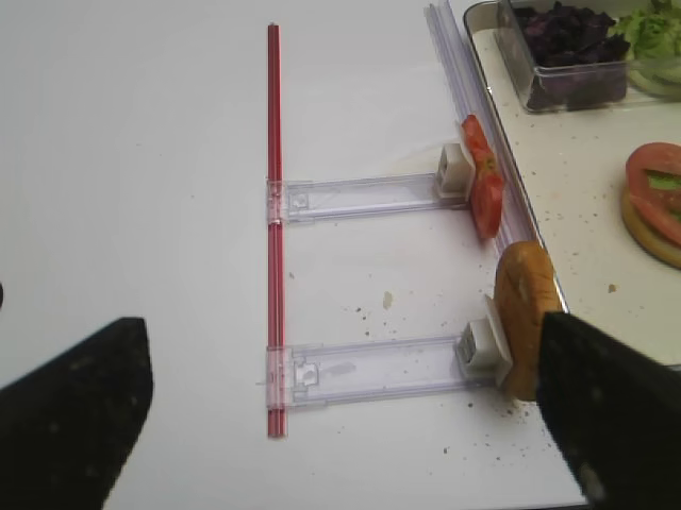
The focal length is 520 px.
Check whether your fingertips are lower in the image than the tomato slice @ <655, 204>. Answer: Yes.
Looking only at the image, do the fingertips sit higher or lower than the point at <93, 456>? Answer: Higher.
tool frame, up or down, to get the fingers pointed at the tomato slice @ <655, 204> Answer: down
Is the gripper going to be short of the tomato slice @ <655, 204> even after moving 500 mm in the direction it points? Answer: No.
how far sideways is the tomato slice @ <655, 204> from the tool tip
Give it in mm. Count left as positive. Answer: -220
